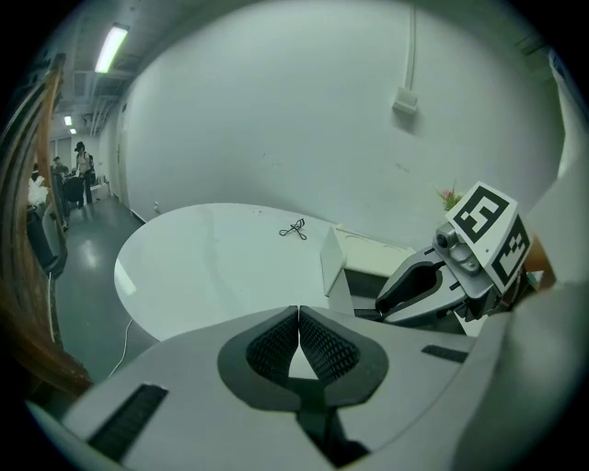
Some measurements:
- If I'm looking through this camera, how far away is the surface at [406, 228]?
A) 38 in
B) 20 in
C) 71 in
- B
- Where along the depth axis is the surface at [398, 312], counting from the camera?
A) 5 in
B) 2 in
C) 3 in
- A
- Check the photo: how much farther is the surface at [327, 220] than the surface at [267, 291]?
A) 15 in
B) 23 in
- A
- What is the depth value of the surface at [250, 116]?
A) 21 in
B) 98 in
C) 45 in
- A
